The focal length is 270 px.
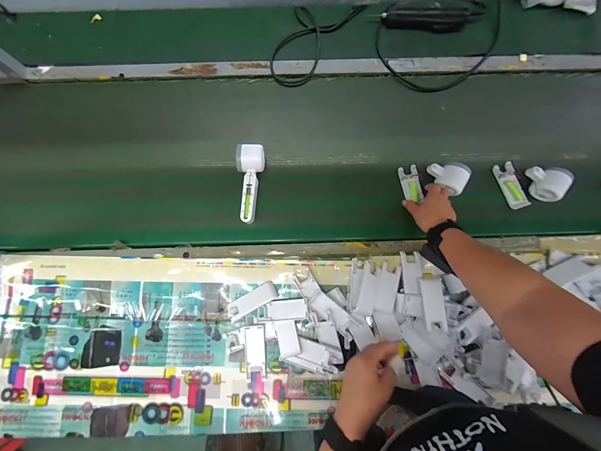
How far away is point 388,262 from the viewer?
55.0cm

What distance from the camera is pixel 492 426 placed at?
248 millimetres

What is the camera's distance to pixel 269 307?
1.722 ft

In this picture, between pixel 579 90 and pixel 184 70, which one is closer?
pixel 184 70

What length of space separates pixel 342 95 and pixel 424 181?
28.3 centimetres

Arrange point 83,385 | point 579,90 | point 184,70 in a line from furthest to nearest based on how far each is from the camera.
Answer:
point 579,90, point 184,70, point 83,385

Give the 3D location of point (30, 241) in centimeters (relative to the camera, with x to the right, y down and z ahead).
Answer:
(-57.8, 3.5, 56.7)

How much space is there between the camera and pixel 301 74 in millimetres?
637

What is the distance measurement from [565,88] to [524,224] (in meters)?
0.457

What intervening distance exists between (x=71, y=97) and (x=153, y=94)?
18.5 cm

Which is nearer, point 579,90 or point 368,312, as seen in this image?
point 368,312

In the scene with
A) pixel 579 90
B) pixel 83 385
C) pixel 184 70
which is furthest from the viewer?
pixel 579 90

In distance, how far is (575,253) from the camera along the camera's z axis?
1.896 ft

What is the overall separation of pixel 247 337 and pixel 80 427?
1.147 feet

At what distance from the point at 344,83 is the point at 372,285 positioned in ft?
1.570

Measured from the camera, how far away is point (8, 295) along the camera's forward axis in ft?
1.797

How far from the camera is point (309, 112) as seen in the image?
61.8 centimetres

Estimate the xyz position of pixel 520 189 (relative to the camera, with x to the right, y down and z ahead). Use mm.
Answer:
(494, -80, 595)

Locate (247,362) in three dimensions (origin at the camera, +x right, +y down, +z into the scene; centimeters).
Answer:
(-10.3, 26.8, 51.7)

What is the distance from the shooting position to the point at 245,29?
626 millimetres

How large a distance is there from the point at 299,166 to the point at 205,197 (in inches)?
8.94

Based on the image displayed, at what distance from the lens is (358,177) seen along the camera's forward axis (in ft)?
2.029

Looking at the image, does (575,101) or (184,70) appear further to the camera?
(575,101)
